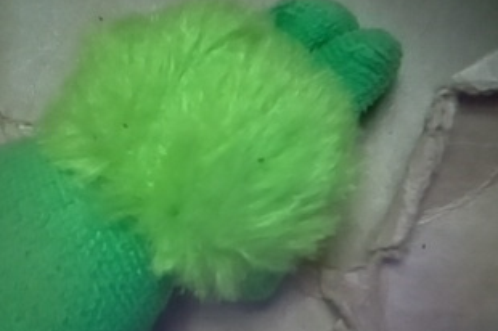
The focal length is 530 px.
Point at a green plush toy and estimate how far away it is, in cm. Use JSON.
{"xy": [190, 161], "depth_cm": 6.6}
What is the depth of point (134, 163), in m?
0.067
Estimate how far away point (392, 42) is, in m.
0.087
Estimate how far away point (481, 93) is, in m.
0.080
